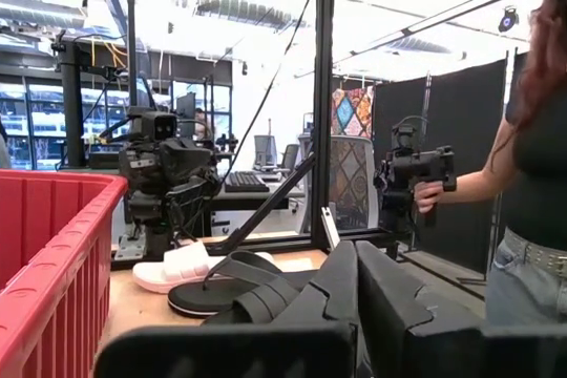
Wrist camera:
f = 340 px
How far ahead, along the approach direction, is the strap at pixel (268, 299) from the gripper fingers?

Roughly 26.4cm.

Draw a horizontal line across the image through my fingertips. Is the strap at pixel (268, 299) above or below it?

Below.

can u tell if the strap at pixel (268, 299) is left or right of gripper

Left.

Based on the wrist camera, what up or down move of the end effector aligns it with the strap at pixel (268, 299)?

Down 22.1cm.

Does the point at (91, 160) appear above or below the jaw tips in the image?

Above.

